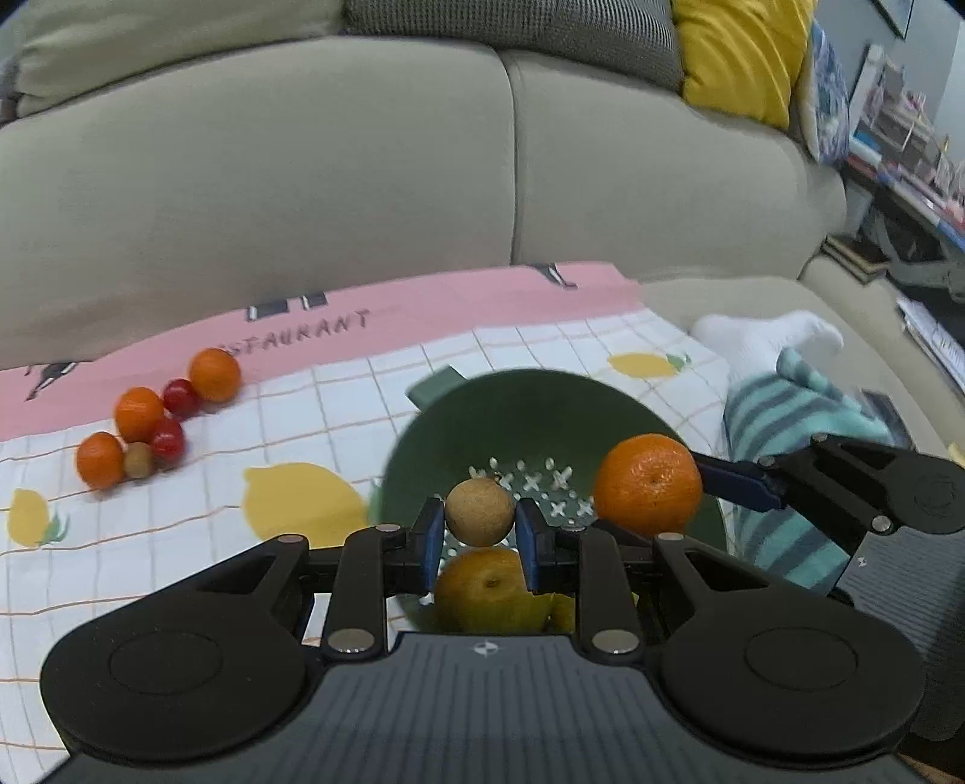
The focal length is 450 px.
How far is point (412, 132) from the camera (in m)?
0.400
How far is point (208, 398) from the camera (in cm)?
30.2
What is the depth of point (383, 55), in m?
0.360
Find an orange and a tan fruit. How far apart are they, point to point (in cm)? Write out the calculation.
Orange: at (648, 488), depth ≈ 15.8 cm
Tan fruit: at (477, 505), depth ≈ 14.3 cm
Difference across the image ≈ 6.3 cm
Depth difference = 15.8 - 14.3 = 1.5 cm
Total distance = √(difference across the image² + depth difference²) = √(6.3² + 1.5²) = 6.5 cm
